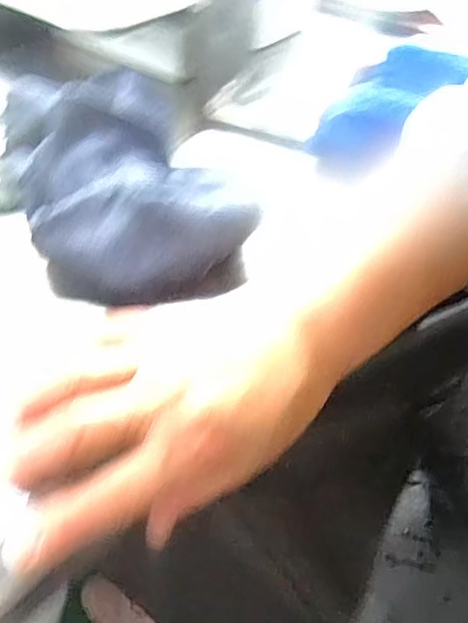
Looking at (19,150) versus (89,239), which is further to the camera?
(19,150)

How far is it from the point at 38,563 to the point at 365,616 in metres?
0.277

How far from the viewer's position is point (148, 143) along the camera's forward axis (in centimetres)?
39.7

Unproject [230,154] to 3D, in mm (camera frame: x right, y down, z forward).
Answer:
(-4, -131, 487)

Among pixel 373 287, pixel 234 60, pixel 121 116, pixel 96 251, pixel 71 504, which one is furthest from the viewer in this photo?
pixel 234 60

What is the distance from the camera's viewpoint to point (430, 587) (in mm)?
412

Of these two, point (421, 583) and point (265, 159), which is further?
point (265, 159)

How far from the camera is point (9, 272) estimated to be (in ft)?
1.181

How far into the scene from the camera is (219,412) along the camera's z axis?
0.817 ft

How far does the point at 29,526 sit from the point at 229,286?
0.592ft

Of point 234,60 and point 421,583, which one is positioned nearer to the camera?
point 421,583

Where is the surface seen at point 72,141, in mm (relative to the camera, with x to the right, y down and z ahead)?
(-103, -108, 369)

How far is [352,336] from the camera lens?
0.908 feet

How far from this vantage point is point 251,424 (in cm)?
25.7

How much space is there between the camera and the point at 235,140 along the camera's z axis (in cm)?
47.6

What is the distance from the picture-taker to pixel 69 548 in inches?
9.10

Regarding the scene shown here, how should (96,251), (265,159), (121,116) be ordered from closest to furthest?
(96,251)
(121,116)
(265,159)

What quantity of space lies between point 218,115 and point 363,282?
26.4 centimetres

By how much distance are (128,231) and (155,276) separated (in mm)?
30

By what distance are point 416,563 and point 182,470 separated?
0.842 feet

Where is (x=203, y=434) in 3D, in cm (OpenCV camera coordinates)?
(-1.3, 5.1, 24.4)

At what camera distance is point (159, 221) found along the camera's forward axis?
33.6 cm

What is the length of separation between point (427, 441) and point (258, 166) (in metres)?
0.261
